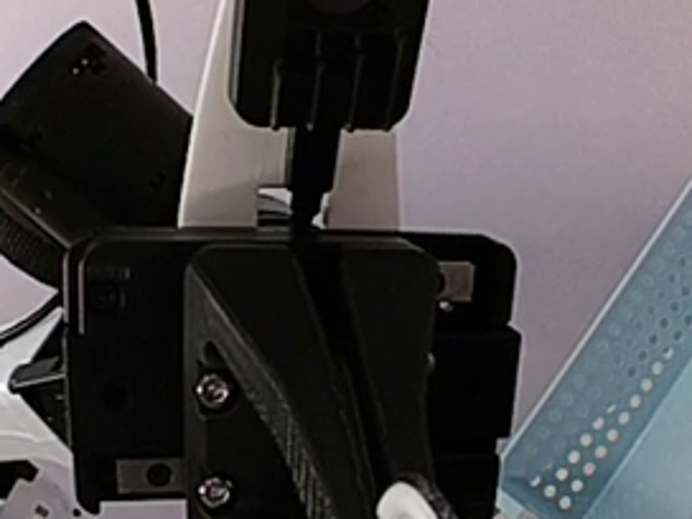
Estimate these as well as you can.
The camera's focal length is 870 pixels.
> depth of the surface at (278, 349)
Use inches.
approx. 5.6 in
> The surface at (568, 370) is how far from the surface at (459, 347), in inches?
approx. 16.7 in
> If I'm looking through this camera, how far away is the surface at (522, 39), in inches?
approx. 24.4 in
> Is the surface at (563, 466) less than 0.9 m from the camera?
yes
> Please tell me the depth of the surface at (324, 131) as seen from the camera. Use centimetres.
approx. 17.7 cm
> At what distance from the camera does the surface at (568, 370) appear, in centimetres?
approx. 58.7 cm
